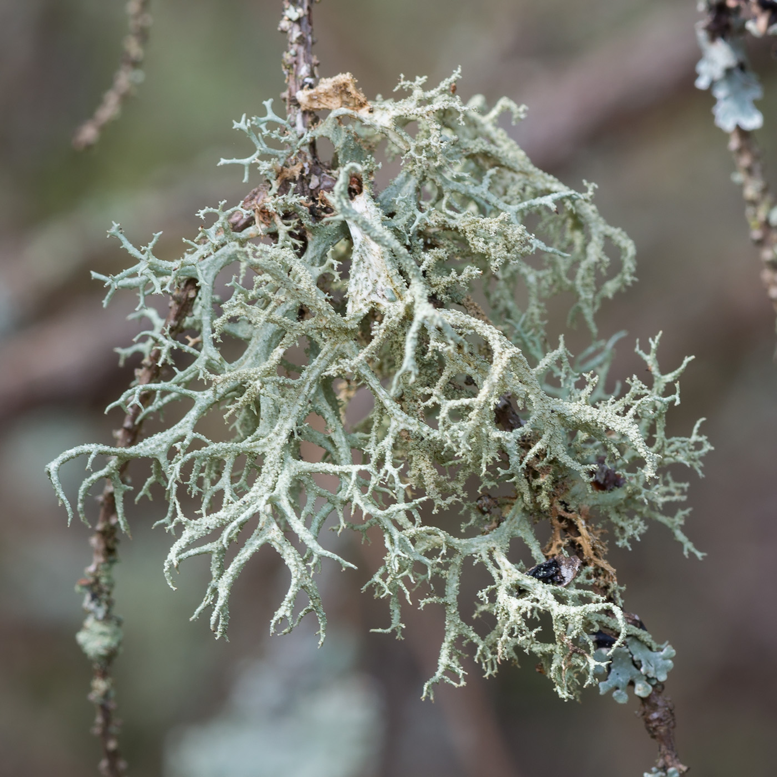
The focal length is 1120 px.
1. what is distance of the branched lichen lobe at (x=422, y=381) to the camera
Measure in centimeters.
Estimated at 10.3 cm.
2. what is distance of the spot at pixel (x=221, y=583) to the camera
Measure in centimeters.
Estimated at 9.7 cm.
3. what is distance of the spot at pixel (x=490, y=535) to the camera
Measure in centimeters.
Estimated at 10.5 cm.
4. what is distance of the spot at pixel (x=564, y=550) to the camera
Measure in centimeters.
Estimated at 10.6 cm.
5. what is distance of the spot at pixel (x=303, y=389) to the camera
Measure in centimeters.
Estimated at 10.4 cm.
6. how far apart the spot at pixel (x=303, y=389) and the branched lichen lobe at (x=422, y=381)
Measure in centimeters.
roughly 1.1 cm
